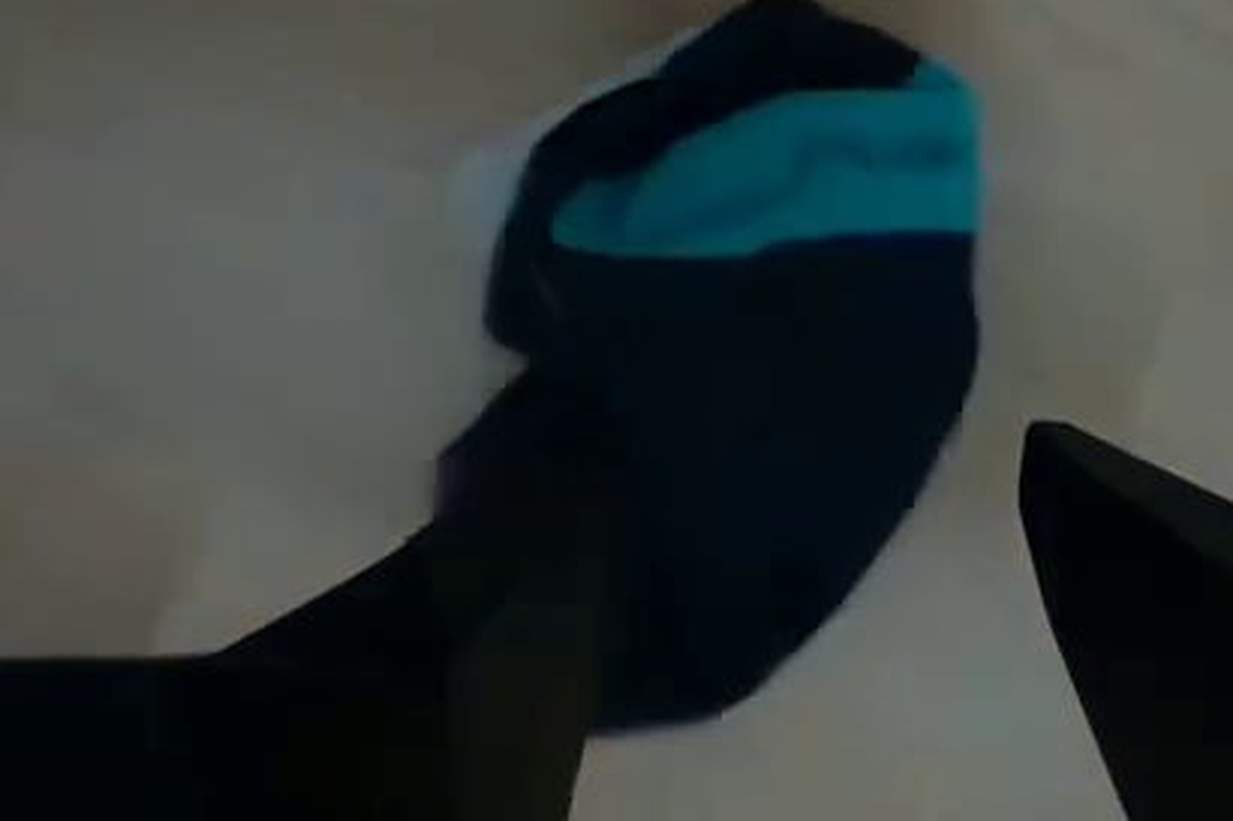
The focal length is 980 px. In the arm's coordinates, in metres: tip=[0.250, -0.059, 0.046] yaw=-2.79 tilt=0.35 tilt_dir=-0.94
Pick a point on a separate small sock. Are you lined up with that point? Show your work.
Separate small sock: at (738, 311)
Going straight down, the gripper lands at: (824, 412)
Error right in the picture ≈ -0.013 m
Error up in the picture ≈ 0.014 m
Picture right, in the arm's axes = (cos(yaw), sin(yaw)) = (cos(-2.79), sin(-2.79)) = (-0.939, -0.344)
Picture up, in the arm's axes = (-sin(yaw), cos(yaw)) = (0.344, -0.939)
Move = error right · picture right + error up · picture up = -0.013 · (-0.939, -0.344) + 0.014 · (0.344, -0.939) = (0.017, -0.009) m
Goal = tip + move = (0.250, -0.059) + (0.017, -0.009) = (0.267, -0.068) m
Length of the move = √(0.017² + (-0.009)²) = 0.019 m
Lined up (within 0.02 m)? 0.019 < 0.02, so yes
